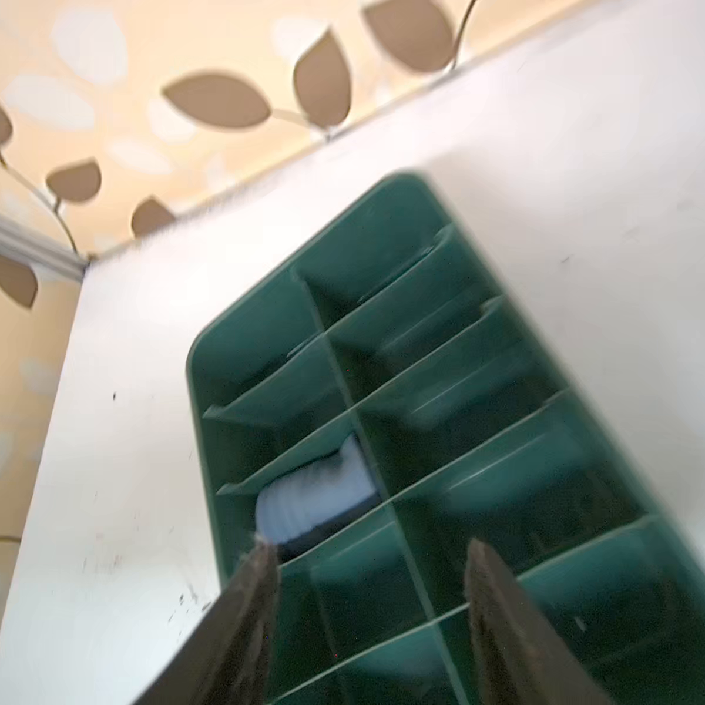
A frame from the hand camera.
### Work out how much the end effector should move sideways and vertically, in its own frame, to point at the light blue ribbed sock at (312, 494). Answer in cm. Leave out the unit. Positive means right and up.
[-3.9, -12.6]

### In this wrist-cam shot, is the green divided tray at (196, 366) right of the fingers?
nope

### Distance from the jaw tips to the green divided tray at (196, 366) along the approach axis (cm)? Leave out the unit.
23.5

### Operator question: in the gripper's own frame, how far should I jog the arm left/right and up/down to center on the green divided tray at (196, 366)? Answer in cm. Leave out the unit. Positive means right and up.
[-14.6, -8.2]

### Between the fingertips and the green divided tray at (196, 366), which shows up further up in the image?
the green divided tray at (196, 366)

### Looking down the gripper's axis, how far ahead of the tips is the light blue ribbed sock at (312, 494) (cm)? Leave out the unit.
14.2

